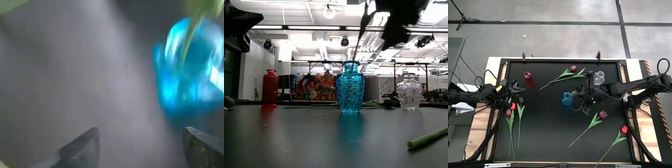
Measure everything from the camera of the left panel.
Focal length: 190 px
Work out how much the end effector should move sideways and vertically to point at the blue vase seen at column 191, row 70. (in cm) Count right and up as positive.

(4.4, 2.4)

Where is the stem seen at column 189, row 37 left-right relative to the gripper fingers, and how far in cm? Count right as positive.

4.0

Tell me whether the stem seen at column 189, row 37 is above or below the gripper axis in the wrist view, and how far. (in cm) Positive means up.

5.1

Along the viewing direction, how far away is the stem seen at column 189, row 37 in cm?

15.6

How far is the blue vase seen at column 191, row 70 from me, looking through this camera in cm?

16.2

